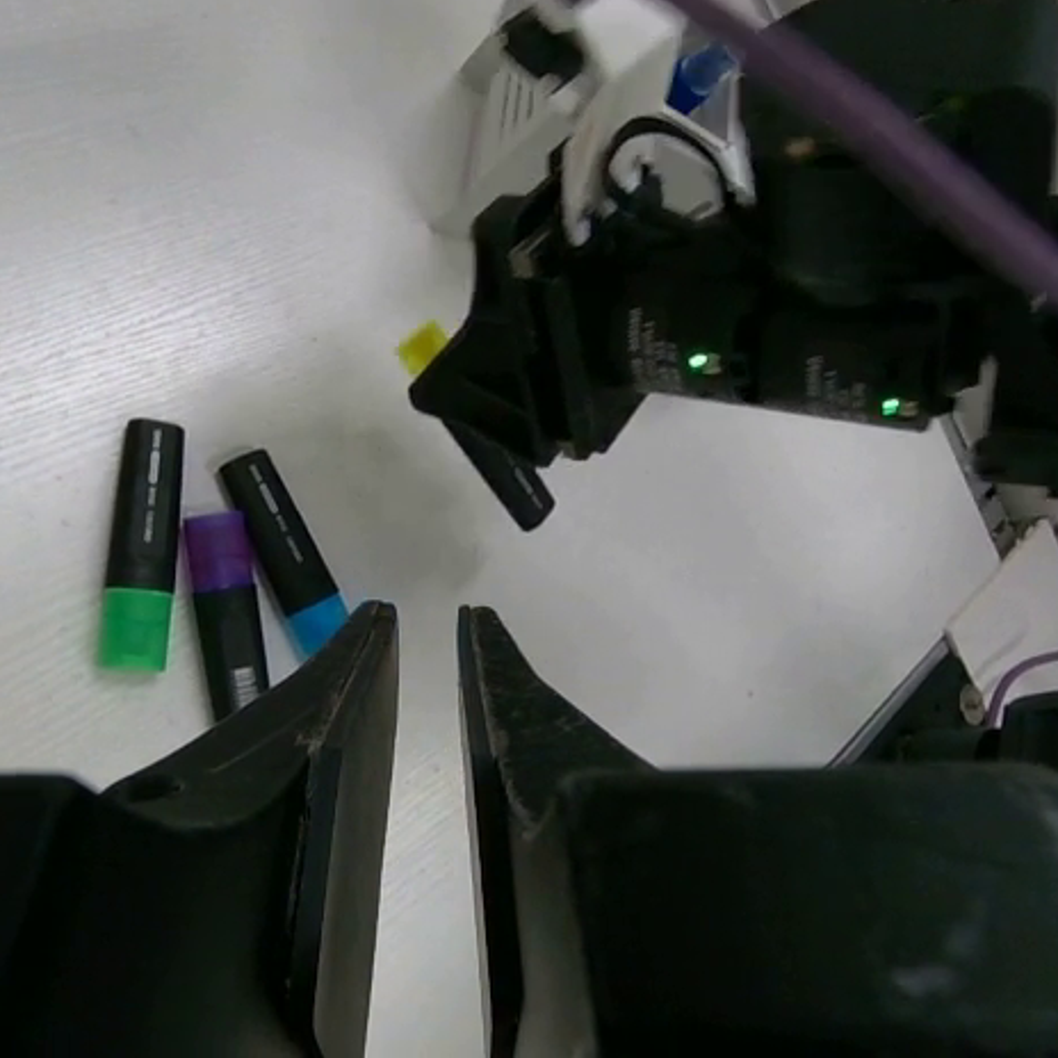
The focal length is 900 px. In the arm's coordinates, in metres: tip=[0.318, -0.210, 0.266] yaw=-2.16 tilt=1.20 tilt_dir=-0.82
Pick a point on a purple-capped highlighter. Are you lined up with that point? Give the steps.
Purple-capped highlighter: at (217, 546)
Spot straight below the gripper: (137, 695)
Offset right in the picture: about 0.024 m
Offset up in the picture: about 0.060 m
Picture right, in the arm's axes = (cos(yaw), sin(yaw)) = (cos(-2.16), sin(-2.16)) = (-0.556, -0.831)
Picture up, in the arm's axes = (-sin(yaw), cos(yaw)) = (0.831, -0.556)
Move = offset right * picture right + offset up * picture up = 0.024 * (-0.556, -0.831) + 0.060 * (0.831, -0.556) = (0.037, -0.053) m
Goal = tip + move = (0.318, -0.210) + (0.037, -0.053) = (0.355, -0.263) m
Distance to move = sqrt(0.037^2 + (-0.053)^2) = 0.065 m
Lined up (within 0.02 m)? 0.065 >= 0.02, so no
